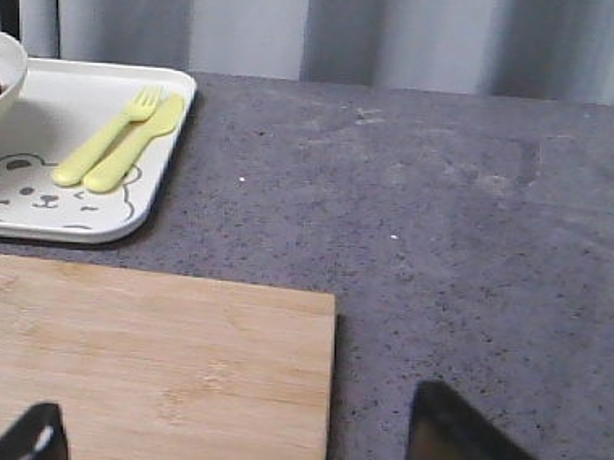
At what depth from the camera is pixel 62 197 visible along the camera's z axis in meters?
0.510

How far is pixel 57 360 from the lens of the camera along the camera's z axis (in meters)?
0.362

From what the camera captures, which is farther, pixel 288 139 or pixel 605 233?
pixel 288 139

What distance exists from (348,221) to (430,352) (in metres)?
0.129

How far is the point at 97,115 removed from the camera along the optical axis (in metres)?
0.616

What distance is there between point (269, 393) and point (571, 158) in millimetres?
359

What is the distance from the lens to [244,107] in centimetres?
66.0

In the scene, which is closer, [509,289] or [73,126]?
[509,289]

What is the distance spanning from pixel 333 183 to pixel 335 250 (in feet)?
0.282

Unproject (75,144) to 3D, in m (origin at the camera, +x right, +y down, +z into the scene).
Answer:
(-0.170, -0.063, 0.572)

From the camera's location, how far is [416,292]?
1.512ft

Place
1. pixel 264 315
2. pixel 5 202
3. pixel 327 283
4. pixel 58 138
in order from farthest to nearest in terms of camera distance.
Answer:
pixel 58 138 > pixel 5 202 > pixel 327 283 > pixel 264 315

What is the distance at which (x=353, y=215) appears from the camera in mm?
528

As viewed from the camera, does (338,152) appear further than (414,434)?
Yes

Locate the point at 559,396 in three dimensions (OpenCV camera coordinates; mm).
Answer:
(121, 80, 400)

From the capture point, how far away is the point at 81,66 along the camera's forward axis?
26.54 inches

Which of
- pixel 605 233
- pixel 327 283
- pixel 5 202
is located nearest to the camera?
pixel 327 283

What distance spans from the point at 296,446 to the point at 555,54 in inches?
20.58

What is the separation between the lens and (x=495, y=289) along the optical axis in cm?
47.0

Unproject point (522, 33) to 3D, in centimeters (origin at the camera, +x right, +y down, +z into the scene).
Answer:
(18.6, -17.1, 71.7)

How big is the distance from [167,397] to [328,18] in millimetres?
459

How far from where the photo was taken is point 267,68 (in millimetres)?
740

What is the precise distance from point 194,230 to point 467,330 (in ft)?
0.576
